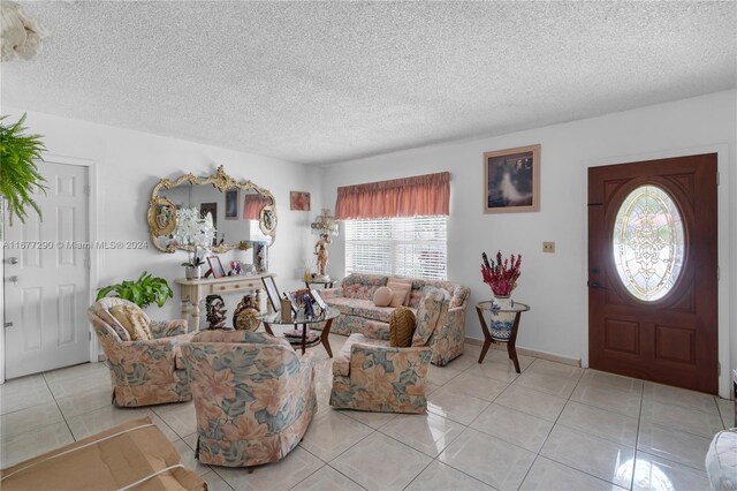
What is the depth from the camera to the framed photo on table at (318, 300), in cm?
358.9
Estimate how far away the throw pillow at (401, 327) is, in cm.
279.9
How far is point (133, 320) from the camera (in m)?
2.945
